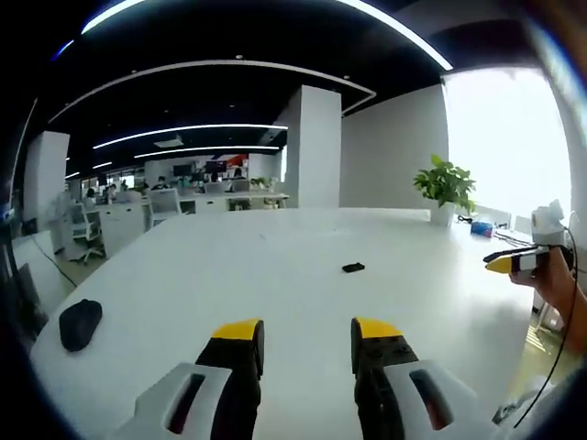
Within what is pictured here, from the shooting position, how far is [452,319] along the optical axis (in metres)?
0.183

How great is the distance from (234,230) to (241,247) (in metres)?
0.180

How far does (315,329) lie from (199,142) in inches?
235.63

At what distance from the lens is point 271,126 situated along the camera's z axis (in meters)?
4.443

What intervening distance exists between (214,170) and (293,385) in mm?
5301

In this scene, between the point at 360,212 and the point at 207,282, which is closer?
the point at 207,282

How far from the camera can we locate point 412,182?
7.734 ft

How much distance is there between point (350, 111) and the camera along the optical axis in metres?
3.343

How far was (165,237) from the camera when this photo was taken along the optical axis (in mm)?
504

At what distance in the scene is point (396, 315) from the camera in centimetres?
21.4

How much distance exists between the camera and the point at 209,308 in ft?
0.724

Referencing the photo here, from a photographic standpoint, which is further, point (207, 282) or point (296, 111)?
point (296, 111)

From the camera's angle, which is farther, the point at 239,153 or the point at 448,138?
the point at 239,153

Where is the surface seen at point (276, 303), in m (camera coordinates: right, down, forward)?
(-0.034, 0.097, 0.246)

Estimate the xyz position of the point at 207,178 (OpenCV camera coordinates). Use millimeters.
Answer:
(-2480, -1406, 4558)

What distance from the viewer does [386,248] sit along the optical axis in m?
0.473

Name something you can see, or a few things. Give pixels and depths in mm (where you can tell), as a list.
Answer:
- white tabletop (275, 275): 327 mm
- black computer mouse (81, 323)
- potted plant (445, 187): 750 mm

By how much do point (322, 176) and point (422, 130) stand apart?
5.598 feet
